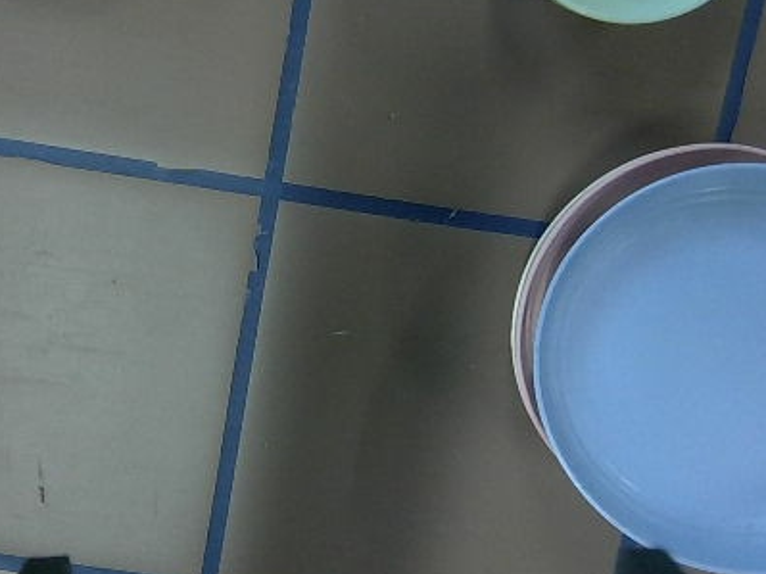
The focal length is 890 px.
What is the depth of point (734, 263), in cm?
47.7
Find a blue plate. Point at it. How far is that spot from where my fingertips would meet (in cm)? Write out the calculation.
Where the fingertips would meet: at (338, 571), depth ≈ 16.0 cm
Blue plate: at (707, 359), depth ≈ 49.9 cm
Ahead = object depth - fingertip depth = 49.9 - 16.0 = 33.9 cm
Right of the fingertips ≈ 23.2 cm
Down from the fingertips ≈ 0.5 cm
Distance = √(ahead² + right² + down²) = √(33.9² + 23.2² + 0.5²) = 41.1 cm
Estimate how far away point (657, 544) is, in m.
0.471
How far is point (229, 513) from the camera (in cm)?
51.8
